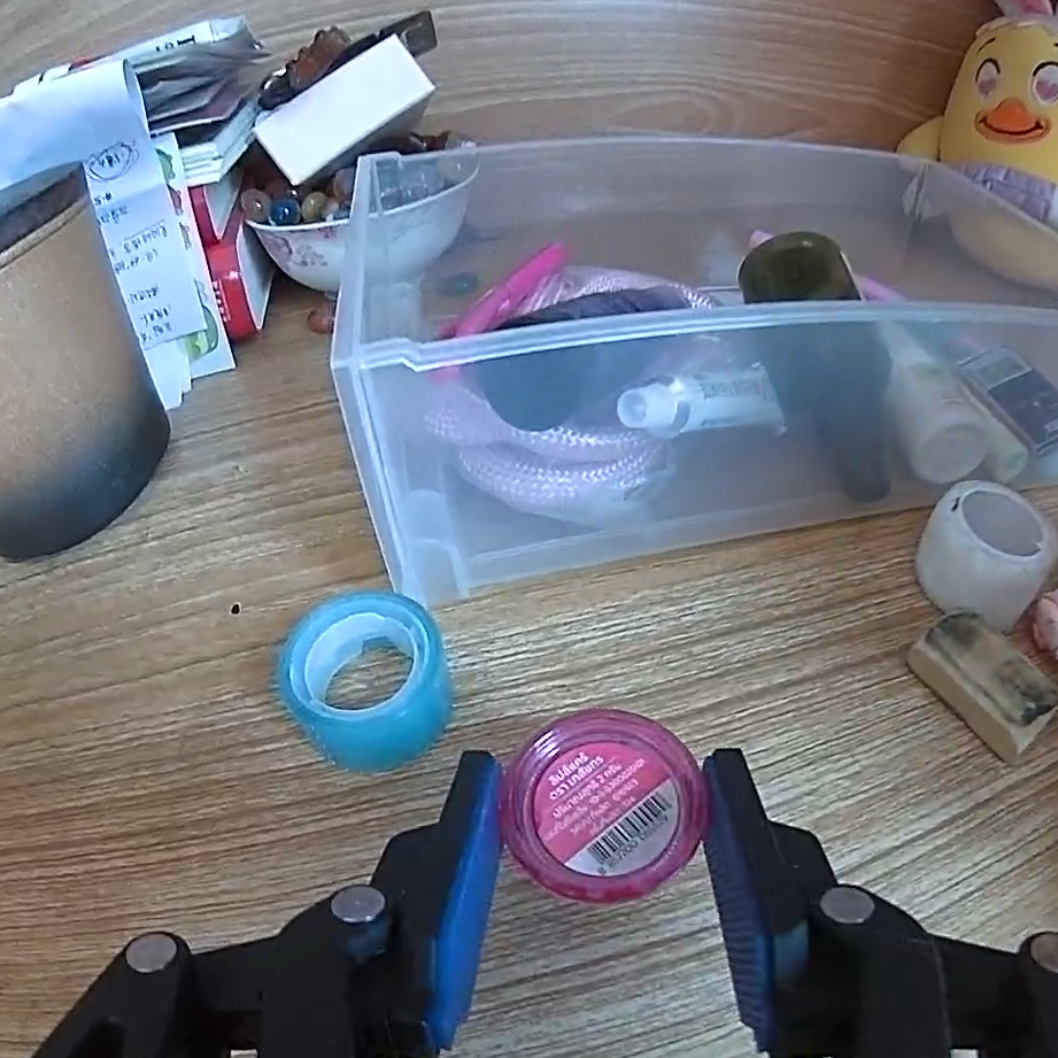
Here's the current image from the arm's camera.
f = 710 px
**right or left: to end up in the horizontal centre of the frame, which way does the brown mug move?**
right

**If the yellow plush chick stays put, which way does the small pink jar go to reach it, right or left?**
right

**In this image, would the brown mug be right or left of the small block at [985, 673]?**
left

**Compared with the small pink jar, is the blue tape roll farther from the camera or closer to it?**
farther

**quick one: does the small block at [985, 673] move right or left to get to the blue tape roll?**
left

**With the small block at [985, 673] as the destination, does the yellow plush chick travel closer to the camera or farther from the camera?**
closer

